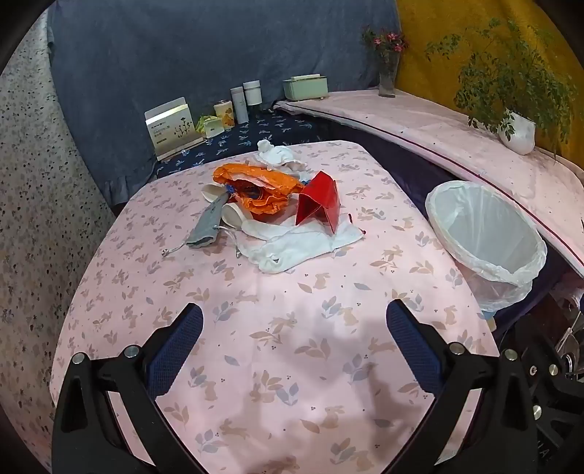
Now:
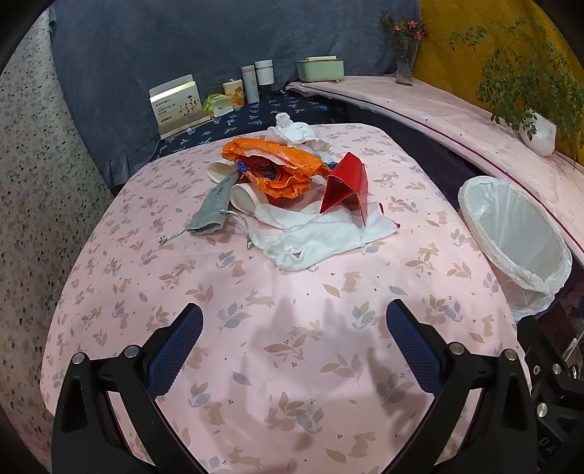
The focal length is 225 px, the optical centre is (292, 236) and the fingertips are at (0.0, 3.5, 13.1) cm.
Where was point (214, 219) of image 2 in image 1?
[208, 234]
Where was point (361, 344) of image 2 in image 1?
[329, 330]
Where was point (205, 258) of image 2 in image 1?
[202, 267]
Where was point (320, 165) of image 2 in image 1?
[295, 184]
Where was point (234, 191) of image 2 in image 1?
[225, 210]
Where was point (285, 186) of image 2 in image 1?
[265, 204]
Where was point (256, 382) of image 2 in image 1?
[243, 363]
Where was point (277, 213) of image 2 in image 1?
[261, 227]
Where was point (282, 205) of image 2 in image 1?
[265, 219]
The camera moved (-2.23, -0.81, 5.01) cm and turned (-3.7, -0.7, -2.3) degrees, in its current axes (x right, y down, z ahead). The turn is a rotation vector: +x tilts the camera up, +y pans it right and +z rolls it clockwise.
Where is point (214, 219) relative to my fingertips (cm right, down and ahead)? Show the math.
Same point in image 1: (208, 234)
Lens distortion: small
With the camera's turn undone = (208, 234) rotated by (3.7, 0.7, 2.3) degrees = (211, 216)
Disparity in x = 211 − 214 = -3 px, too small to triangulate
Estimated depth ≈ 25.3 cm
Right of the camera ≈ -9.2 cm
Down from the camera ≈ -2.0 cm
From the fingertips = (right, down, depth) − fingertips = (-9.2, -2.0, 25.3) − (0.0, 3.5, 13.1) = (-9.2, -5.5, 12.2) cm
Between the fingers? no
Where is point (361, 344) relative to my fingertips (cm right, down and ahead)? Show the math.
Same point in image 1: (329, 330)
Lens distortion: too large to triangulate
Estimated depth ≈ 17.1 cm
Right of the camera ≈ 5.9 cm
Down from the camera ≈ 9.3 cm
From the fingertips = (right, down, depth) − fingertips = (5.9, 9.3, 17.1) − (0.0, 3.5, 13.1) = (5.9, 5.8, 4.0) cm
Between the fingers? no
